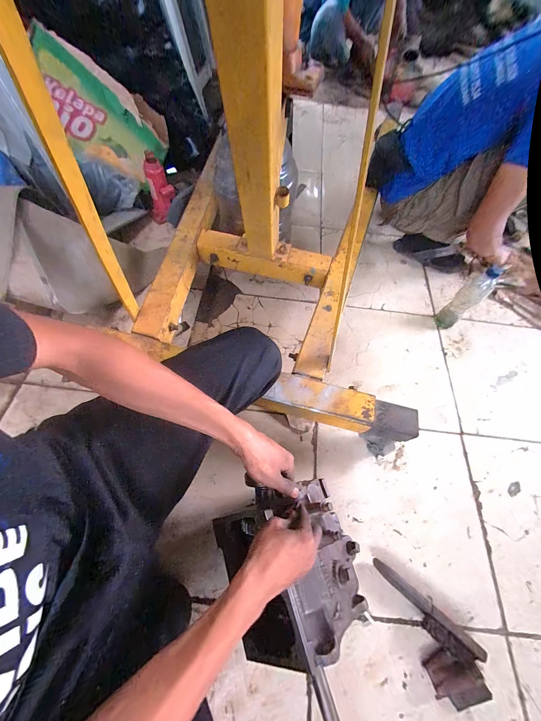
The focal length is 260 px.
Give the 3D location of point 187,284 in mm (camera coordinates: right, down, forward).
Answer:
(-236, -216, 730)

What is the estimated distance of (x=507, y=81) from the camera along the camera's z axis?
0.62 metres

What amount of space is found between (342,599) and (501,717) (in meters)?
0.42

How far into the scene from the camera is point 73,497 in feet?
1.07

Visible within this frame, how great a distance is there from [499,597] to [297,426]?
1.815ft

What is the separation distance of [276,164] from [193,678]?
0.72 metres

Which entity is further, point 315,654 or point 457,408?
point 457,408

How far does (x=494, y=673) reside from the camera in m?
0.49

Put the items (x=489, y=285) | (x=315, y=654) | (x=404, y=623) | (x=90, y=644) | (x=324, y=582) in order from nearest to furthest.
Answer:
(x=90, y=644)
(x=315, y=654)
(x=324, y=582)
(x=404, y=623)
(x=489, y=285)

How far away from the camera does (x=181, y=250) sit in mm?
739

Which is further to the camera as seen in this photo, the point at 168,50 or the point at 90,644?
the point at 168,50

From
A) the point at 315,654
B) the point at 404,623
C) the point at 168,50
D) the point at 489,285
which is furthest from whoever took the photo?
the point at 168,50

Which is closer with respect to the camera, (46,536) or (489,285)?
(46,536)

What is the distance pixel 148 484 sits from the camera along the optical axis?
389 mm

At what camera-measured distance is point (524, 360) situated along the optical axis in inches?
32.31

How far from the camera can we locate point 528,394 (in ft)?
2.52

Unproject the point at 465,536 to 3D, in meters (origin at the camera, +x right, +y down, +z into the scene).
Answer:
(0.450, 0.406, 0.590)

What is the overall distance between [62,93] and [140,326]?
0.89 metres

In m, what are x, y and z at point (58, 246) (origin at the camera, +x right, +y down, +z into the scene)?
(-0.542, -0.291, 0.653)

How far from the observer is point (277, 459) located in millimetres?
367

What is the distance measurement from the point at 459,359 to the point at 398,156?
695 mm

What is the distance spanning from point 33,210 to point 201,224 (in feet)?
1.30

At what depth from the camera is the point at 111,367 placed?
0.997 ft
